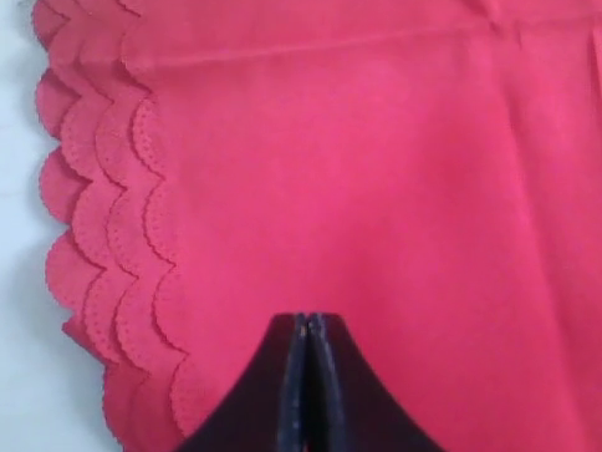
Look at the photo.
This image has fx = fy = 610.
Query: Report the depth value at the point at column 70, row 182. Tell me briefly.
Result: 25.5 centimetres, roughly.
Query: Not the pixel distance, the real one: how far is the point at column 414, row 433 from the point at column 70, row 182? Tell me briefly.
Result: Estimated: 21.2 centimetres.
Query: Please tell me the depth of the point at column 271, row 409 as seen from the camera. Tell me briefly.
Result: Approximately 8.3 centimetres.
